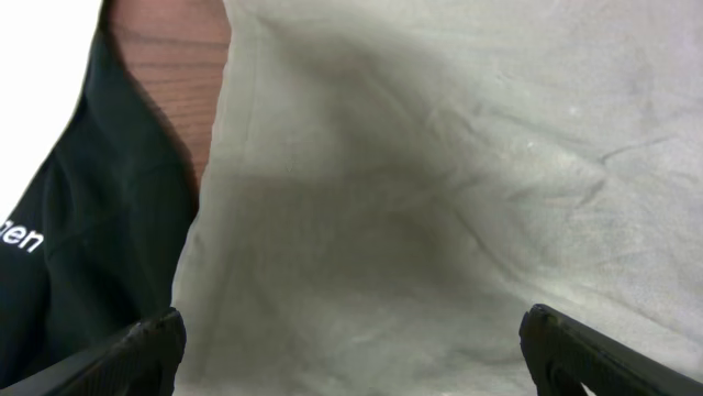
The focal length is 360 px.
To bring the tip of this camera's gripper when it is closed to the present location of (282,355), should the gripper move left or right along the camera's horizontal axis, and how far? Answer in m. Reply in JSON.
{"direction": "left", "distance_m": 0.034}

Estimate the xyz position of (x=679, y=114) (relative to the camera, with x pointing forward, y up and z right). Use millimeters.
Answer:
(214, 51, 197)

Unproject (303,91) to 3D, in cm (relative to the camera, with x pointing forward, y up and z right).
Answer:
(21.5, 6.4, -3.1)

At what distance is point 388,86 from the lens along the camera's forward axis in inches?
8.56

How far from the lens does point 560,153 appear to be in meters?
0.207

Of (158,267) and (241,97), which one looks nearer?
(158,267)

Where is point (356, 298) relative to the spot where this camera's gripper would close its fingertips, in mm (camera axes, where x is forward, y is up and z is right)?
(85, -17, 2)

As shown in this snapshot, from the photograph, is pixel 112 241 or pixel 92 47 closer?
pixel 112 241

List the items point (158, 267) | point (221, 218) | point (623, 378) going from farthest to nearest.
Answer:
point (221, 218), point (158, 267), point (623, 378)

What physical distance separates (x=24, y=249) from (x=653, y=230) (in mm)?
322

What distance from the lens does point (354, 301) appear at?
0.591 feet

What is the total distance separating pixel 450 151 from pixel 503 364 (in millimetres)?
115

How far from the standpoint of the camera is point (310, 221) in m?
0.191

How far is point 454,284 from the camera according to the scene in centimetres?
18.4

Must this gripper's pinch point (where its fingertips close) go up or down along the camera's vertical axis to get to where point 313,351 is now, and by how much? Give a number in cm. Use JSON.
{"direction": "down", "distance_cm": 4.1}

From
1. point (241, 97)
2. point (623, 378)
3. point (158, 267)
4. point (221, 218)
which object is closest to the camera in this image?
point (623, 378)

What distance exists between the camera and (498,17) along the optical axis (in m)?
0.235

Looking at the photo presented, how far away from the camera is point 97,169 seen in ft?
0.602

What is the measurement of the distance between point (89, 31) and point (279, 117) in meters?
0.122

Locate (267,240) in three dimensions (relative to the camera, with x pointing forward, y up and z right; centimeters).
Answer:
(18.8, -2.2, -4.6)

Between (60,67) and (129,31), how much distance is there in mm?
47

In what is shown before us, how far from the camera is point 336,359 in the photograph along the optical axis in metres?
0.172

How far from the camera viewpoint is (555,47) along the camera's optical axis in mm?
228

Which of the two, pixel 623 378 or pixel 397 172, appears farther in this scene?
pixel 397 172

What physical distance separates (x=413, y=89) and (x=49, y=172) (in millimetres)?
203

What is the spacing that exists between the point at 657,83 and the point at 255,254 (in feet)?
0.866

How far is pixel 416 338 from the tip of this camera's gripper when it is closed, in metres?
0.094
